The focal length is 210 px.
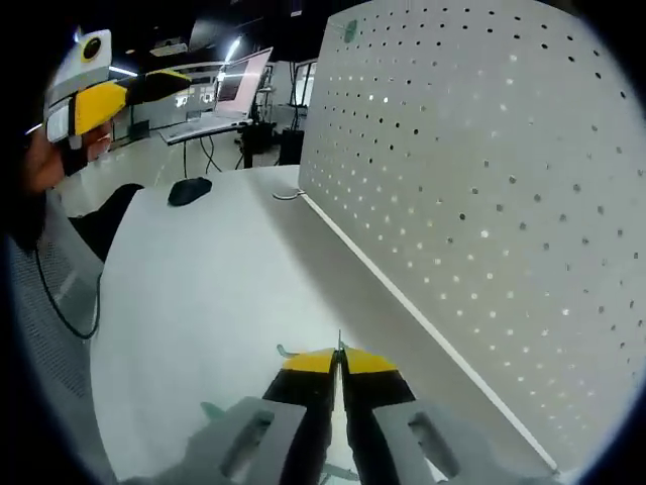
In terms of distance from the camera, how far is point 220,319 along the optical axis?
0.181 meters

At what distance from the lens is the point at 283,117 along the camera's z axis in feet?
13.412

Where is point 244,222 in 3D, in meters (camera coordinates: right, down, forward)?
(-0.144, -0.040, 0.314)

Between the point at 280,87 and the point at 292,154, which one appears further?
the point at 280,87

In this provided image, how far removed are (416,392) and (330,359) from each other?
5.18 inches

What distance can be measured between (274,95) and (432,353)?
588.3 cm

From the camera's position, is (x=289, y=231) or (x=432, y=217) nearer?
(x=432, y=217)

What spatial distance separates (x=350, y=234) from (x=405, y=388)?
25.1 centimetres

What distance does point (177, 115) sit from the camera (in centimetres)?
318.6

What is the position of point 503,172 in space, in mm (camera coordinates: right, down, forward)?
(127, -58, 118)

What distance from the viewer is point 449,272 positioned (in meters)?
0.182

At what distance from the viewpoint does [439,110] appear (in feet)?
0.481

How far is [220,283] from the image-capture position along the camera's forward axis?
0.705 ft

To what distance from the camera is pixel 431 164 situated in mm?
173

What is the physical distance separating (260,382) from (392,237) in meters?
0.200

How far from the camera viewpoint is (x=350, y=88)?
228mm

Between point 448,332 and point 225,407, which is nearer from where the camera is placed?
point 225,407

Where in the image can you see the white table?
[201, 294]
